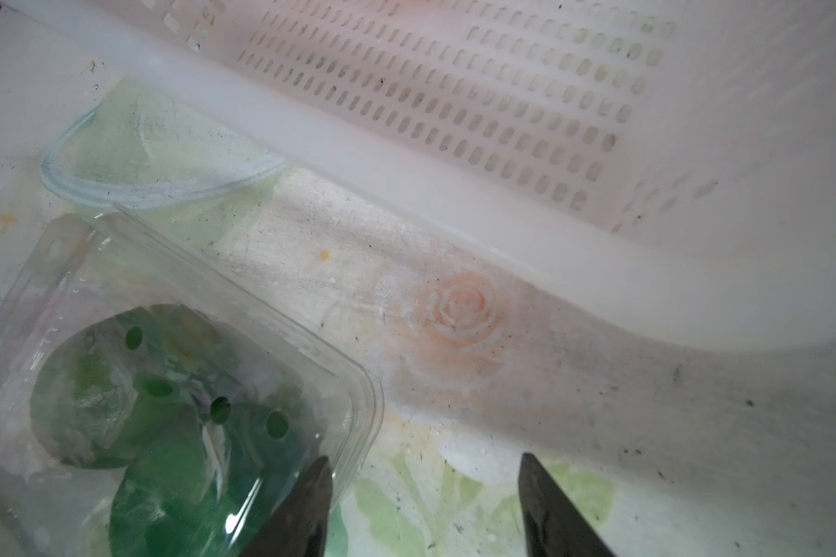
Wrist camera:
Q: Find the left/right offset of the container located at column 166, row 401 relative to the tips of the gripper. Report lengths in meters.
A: 0.111 left
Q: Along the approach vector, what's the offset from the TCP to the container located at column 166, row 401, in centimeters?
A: 3.7
